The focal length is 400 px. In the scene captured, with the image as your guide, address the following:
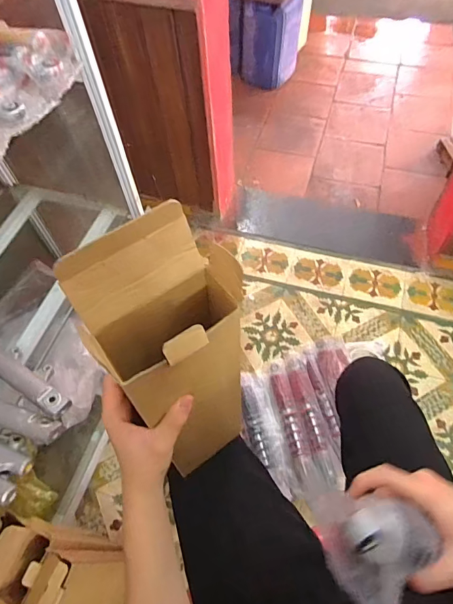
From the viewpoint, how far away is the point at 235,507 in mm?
628

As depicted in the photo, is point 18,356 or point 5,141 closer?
point 5,141

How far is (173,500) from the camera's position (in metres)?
0.63

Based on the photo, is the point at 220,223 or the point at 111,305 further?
the point at 220,223

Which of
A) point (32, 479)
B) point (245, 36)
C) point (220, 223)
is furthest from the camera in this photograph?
point (245, 36)

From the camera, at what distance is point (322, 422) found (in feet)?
3.69

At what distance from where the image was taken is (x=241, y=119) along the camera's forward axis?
200.1 centimetres

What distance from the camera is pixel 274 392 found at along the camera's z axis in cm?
118.2

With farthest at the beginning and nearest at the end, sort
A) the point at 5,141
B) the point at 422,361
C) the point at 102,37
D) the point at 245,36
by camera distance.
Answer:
the point at 245,36, the point at 422,361, the point at 102,37, the point at 5,141

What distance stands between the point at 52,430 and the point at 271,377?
26.38 inches

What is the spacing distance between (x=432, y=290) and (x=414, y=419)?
832 mm

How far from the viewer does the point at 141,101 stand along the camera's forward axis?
47.27 inches

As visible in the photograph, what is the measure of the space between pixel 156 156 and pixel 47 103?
29.53 inches

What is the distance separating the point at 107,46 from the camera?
1083 millimetres

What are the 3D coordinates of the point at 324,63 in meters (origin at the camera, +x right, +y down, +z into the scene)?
(0.552, -1.338, 2.251)

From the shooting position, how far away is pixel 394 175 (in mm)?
1742

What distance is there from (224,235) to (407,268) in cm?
67.1

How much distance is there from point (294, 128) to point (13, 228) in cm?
147.7

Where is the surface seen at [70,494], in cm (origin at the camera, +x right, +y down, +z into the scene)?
(-39.6, 49.0, 101.9)

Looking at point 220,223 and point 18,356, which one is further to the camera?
point 220,223

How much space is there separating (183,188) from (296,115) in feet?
3.14

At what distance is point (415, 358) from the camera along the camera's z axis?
1259 mm

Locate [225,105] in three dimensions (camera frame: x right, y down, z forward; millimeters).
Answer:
(-3, -644, 1312)
